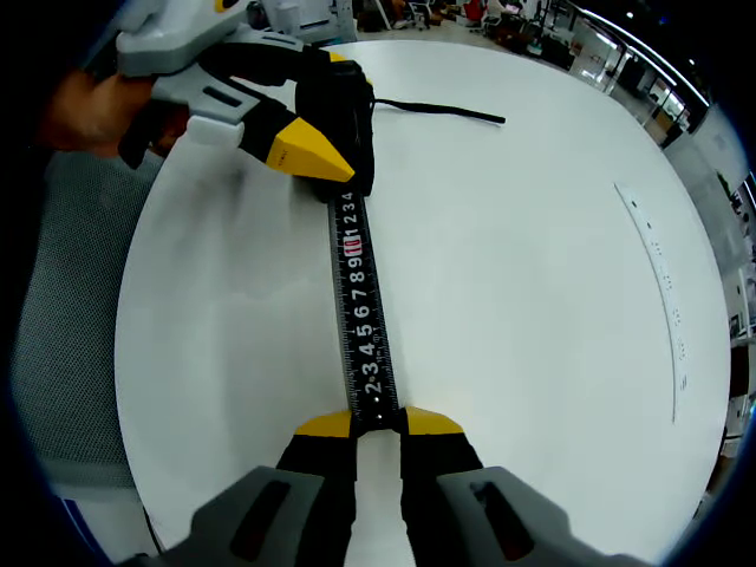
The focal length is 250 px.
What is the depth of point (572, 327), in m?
0.135
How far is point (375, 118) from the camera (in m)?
0.203
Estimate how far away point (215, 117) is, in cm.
8.1
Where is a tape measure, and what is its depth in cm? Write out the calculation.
Location: (369, 372)
Edges: (338, 316), (382, 308)
Size in the image = sqrt((382 - 338)**2 + (316 - 308)**2) = 45 px
True size ~ 2.3 cm
Distance from the camera = focal length * true size / size in the image = 250 * 2.3 / 45 = 12.8 cm
